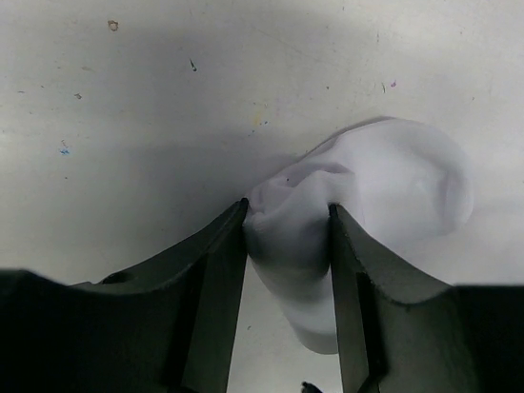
**Question:** Determine the axial distance between the fingertips and the plain sock @ (391, 188). (in centimeters)
**Answer:** 3.8

**Question:** The plain sock @ (391, 188), left or right of the fingertips, and how much (centimeters)? Count right as positive.
**Answer:** 5.2

